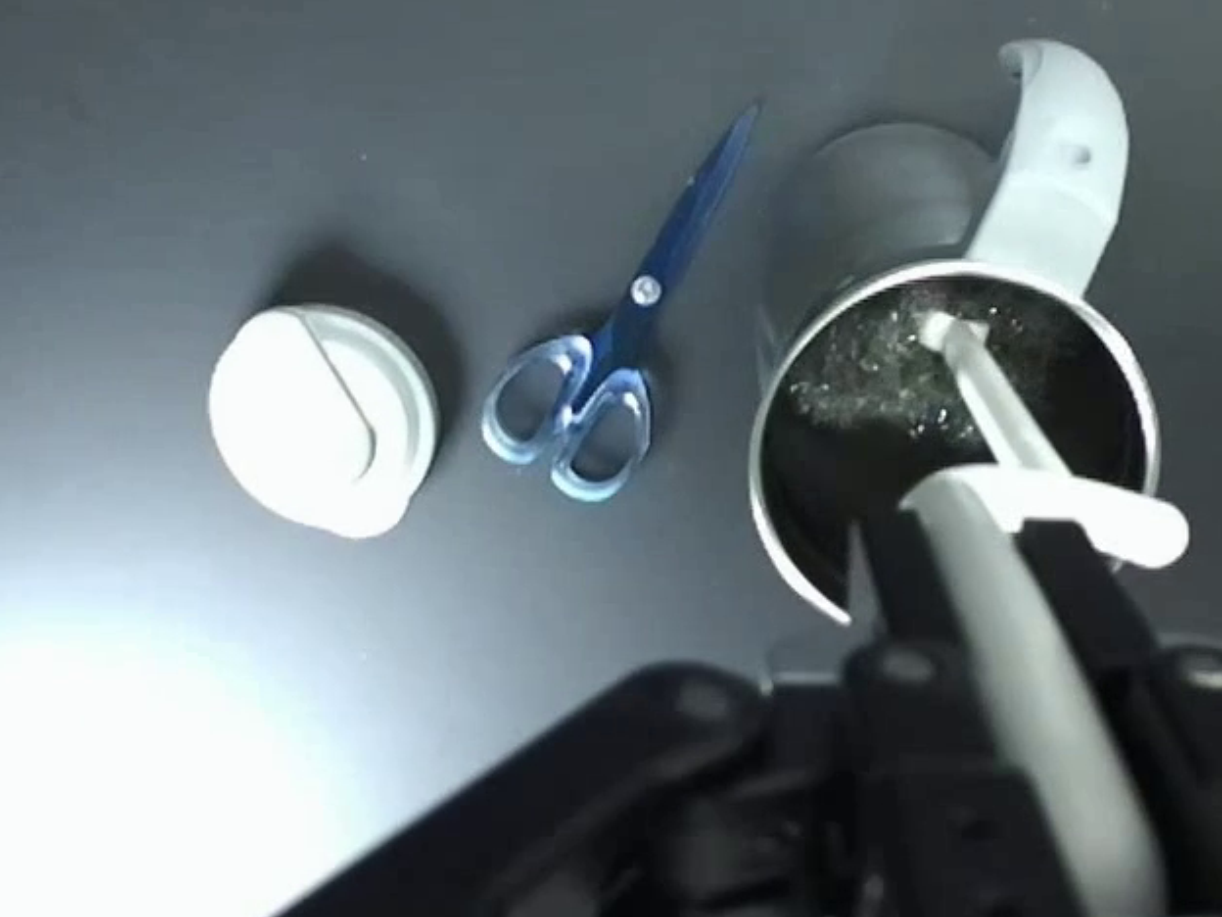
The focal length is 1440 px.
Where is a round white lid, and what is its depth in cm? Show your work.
Pixel: (324, 388)
Endpoints: (213, 379), (432, 452)
Span in pixels = √((432 − 213)² + (452 − 379)²) = 231 px
Physical span ≈ 8.7 cm
Distance from the camera = focal length × physical span / span in pixels = 1440 × 8.7 / 231 = 54.2 cm
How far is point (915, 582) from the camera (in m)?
0.15
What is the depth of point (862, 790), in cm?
10.6
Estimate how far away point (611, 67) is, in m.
0.50
